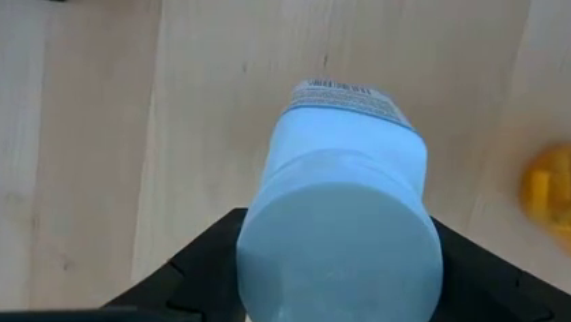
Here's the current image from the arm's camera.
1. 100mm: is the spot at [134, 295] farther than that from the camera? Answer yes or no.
No.
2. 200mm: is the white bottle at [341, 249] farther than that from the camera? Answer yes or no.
No.
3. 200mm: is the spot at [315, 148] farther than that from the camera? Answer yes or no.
No.
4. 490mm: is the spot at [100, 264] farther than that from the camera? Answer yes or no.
No.
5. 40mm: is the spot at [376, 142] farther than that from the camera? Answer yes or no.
Yes.
